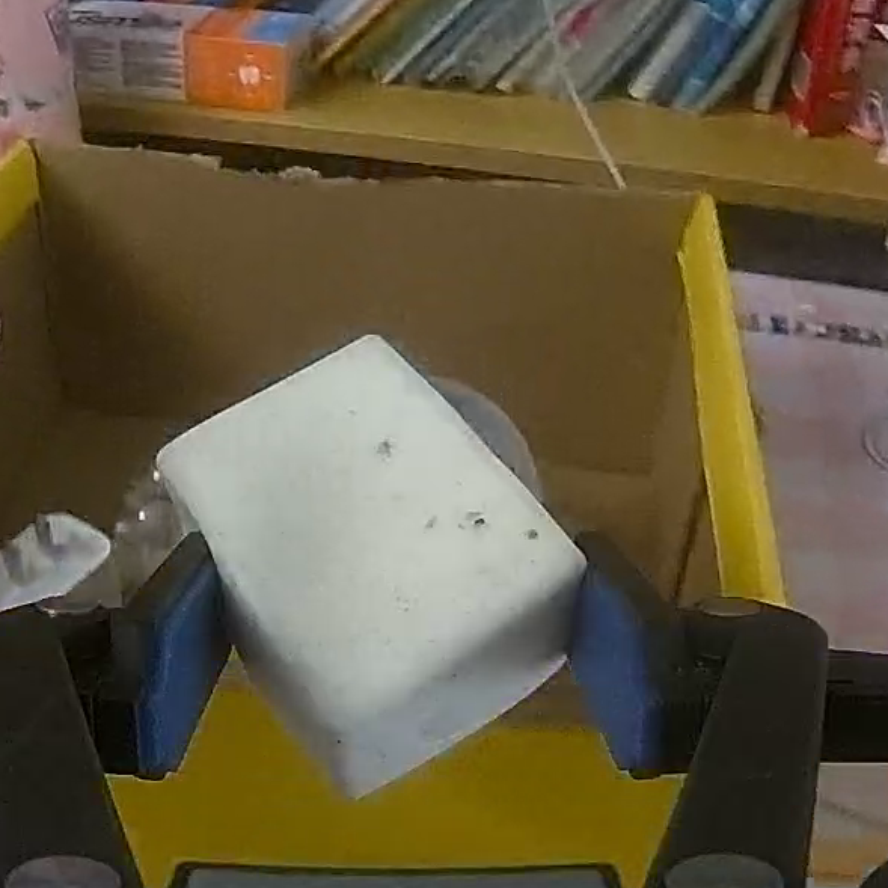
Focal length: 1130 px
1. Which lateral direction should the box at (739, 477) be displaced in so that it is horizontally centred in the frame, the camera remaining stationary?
Left.
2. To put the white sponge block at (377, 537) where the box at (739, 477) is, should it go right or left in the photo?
Right.
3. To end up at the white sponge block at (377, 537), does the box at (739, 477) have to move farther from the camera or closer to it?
Closer.
